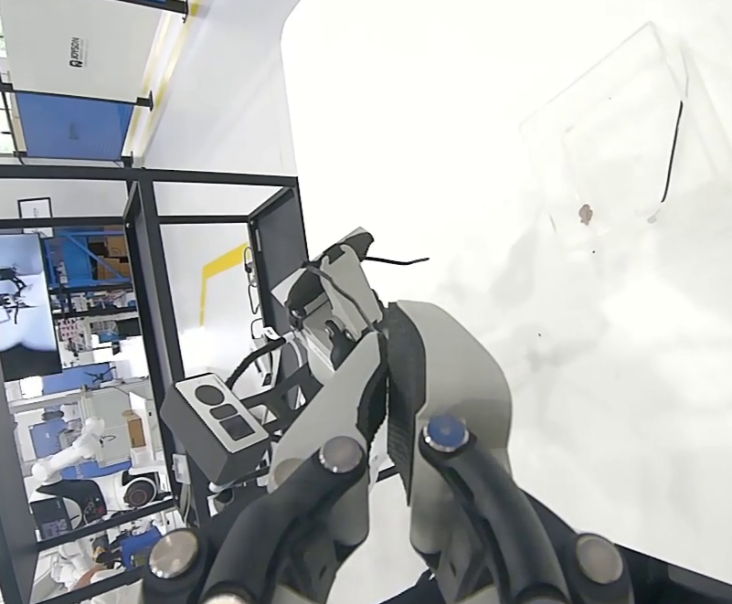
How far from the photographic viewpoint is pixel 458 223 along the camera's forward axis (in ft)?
1.315

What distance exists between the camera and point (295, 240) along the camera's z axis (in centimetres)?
116.0

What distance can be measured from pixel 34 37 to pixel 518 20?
3.458 m

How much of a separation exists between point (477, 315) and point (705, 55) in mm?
249

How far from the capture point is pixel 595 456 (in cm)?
30.9

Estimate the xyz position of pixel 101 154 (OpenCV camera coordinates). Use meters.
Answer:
(-2.387, -1.302, 4.053)

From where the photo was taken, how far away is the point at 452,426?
0.275 feet

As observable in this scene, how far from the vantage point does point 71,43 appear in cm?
280.3

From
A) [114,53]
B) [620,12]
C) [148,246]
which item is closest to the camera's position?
[620,12]

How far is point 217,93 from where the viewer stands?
2550 millimetres

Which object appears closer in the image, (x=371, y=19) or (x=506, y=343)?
(x=506, y=343)

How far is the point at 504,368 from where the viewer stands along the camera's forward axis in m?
0.373

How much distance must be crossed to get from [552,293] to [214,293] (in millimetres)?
2949

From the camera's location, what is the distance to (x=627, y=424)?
0.286m

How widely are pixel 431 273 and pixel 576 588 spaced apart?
0.385m

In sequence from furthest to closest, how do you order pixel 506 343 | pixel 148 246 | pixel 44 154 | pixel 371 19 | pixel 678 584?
pixel 44 154 → pixel 148 246 → pixel 678 584 → pixel 371 19 → pixel 506 343

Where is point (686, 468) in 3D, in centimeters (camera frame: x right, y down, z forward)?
(20.1, 10.7, 25.5)

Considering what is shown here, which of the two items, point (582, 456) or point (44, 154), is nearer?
point (582, 456)

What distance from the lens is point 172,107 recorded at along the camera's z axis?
332.7cm

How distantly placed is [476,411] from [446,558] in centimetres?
2.9

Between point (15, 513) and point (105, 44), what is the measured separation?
10.305ft

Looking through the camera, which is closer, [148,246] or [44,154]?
[148,246]

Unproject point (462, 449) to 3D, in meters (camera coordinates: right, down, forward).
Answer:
(0.017, 0.028, 0.080)
